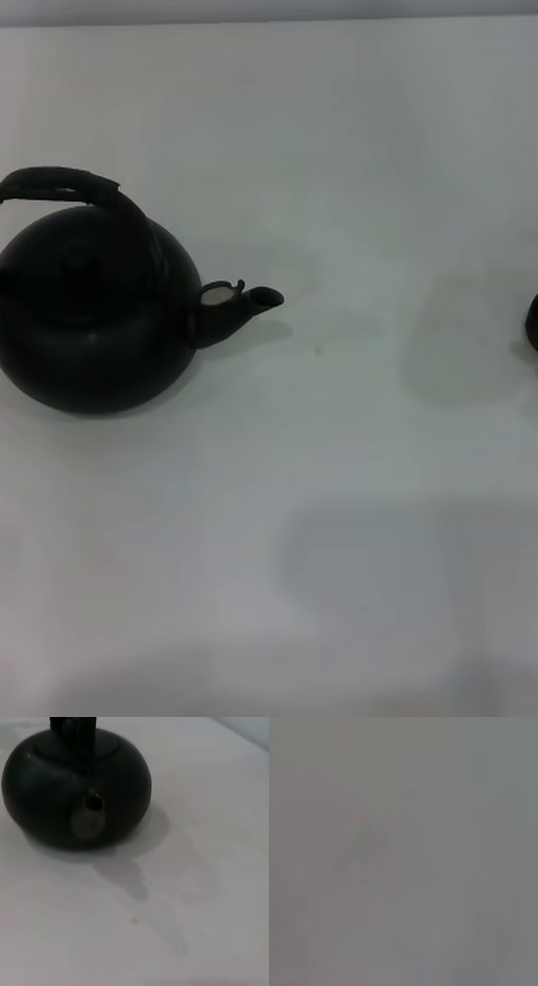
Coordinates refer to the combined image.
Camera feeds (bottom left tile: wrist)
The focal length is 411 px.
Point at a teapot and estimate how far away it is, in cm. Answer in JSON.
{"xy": [75, 792], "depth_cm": 30.5}
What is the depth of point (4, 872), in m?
0.33
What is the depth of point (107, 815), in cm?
31.8
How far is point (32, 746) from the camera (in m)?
0.33
